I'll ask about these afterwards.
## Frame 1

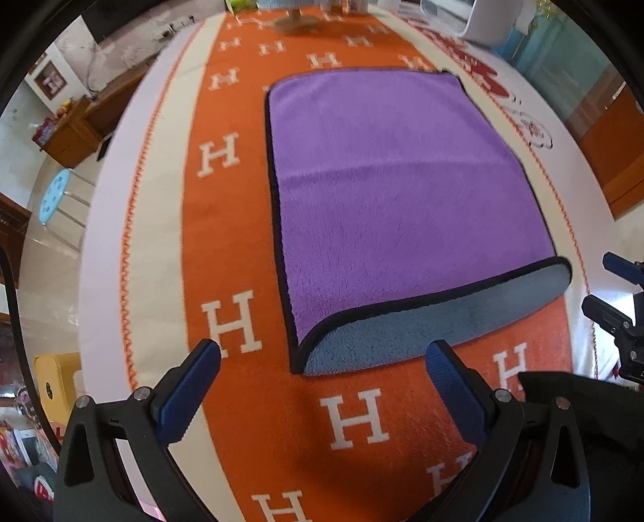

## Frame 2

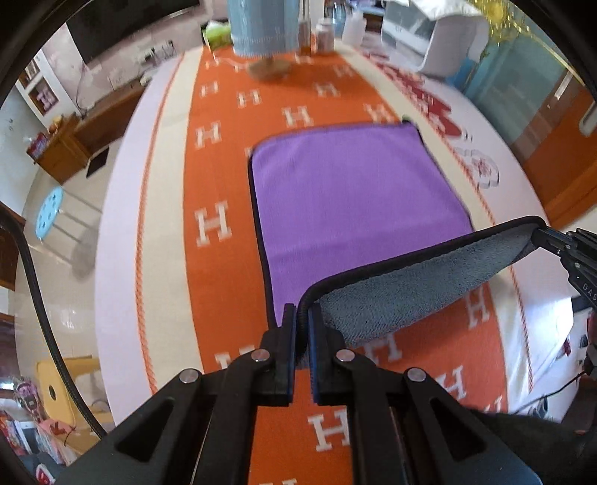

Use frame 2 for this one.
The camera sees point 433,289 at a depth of 0.128 meters.
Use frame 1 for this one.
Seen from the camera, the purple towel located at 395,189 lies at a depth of 0.199 meters.
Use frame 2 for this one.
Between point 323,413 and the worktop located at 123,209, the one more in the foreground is point 323,413.
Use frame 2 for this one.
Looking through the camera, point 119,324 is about 0.223 meters away.
